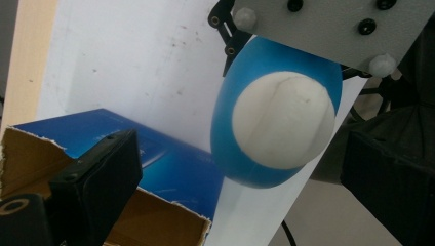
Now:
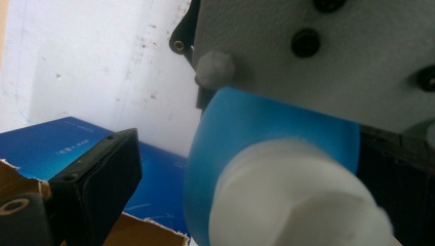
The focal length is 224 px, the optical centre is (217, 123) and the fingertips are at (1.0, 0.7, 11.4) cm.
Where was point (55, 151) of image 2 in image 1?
[92, 137]
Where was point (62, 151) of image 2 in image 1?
[98, 137]
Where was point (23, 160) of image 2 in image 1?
[67, 142]
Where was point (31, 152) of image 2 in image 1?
[73, 136]
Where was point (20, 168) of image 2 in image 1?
[66, 149]
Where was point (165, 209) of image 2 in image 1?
[190, 195]
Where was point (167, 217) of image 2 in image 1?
[192, 202]
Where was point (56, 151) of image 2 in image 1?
[93, 137]
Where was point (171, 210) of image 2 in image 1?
[195, 196]
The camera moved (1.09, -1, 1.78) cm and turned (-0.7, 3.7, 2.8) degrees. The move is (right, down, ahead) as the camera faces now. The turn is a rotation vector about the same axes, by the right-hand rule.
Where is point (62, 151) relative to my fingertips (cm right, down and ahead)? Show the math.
Match in image 1: (98, 137)
Lens distortion: small
Corrected for the turn = (98, 137) rotated by (0.7, -3.7, -2.8) degrees = (80, 141)
Parallax in x = 80 − 62 = 18 px
Pixels from centre = 80 − 217 = -137 px
Depth = (focal length × move right − pixels from centre × move ahead) / parallax = (224 × 1.09 − (-137) × 1.78) / 18 = (244.16 − (-243.86)) / 18 = 488.02 / 18 = 27.1 cm
Right of the camera ≈ -19.1 cm
Down from the camera ≈ 3.4 cm
Offset = (right, down, depth) − fingertips = (-19.1, 3.4, 27.1) − (1.0, 0.7, 11.4) = (-20.1, 2.7, 15.7) cm
Between the fingers? no
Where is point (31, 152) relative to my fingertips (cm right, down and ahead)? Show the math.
Match in image 1: (73, 136)
Lens distortion: small
Corrected for the turn = (73, 136) rotated by (0.7, -3.7, -2.8) degrees = (53, 141)
Parallax in x = 53 − 31 = 22 px
Pixels from centre = 53 − 217 = -164 px
Depth = (focal length × move right − pixels from centre × move ahead) / parallax = (224 × 1.09 − (-164) × 1.78) / 22 = (244.16 − (-291.92)) / 22 = 536.08 / 22 = 24.4 cm
Right of the camera ≈ -20.6 cm
Down from the camera ≈ 3.2 cm
Offset = (right, down, depth) − fingertips = (-20.6, 3.2, 24.4) − (1.0, 0.7, 11.4) = (-21.6, 2.5, 13.0) cm
Between the fingers? no
